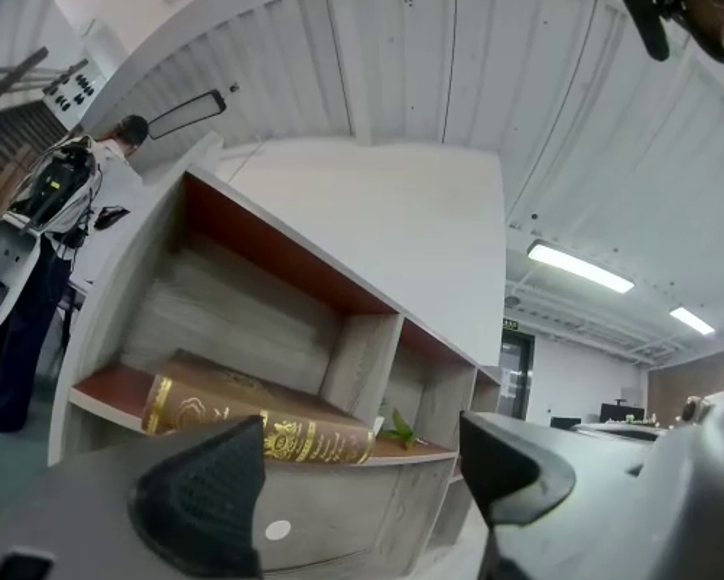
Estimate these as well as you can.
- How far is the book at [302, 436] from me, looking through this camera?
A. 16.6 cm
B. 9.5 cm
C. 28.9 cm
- A
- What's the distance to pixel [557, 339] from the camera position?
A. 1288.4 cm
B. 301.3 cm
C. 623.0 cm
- B
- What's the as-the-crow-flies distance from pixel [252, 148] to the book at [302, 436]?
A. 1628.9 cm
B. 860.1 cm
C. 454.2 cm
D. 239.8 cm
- D
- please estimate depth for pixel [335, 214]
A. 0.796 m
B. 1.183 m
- B
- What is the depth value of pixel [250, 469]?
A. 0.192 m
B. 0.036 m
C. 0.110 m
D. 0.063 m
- D
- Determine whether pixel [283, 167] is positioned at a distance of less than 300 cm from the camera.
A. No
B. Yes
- B
